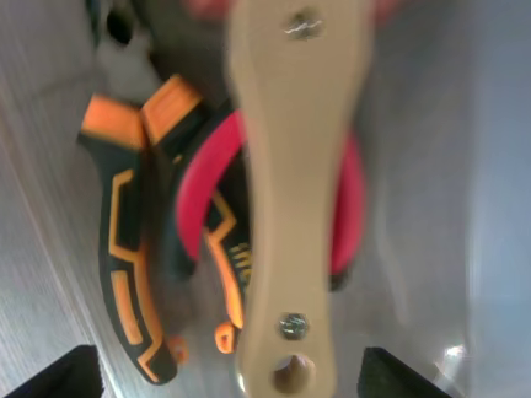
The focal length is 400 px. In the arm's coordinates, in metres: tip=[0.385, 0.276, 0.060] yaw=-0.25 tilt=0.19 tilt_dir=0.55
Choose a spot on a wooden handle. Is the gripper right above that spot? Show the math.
Wooden handle: at (298, 38)
Where the gripper would land: (203, 259)
Offset right in the image ≈ 0.021 m
Offset up in the image ≈ 0.076 m
Image right, in the arm's axes = (cos(yaw), sin(yaw)) = (cos(-0.25), sin(-0.25)) = (0.969, -0.247)
Image up, in the arm's axes = (-sin(yaw), cos(yaw)) = (0.247, 0.969)
Move = offset right × image right + offset up × image up = 0.021 × (0.969, -0.247) + 0.076 × (0.247, 0.969) = (0.039, 0.068) m
New position = tip + move = (0.385, 0.276) + (0.039, 0.068) = (0.424, 0.344) m
Length of the move = √(0.039² + 0.068²) = 0.078 m
Lined up (within 0.02 m)? 0.078 ≥ 0.02, so no
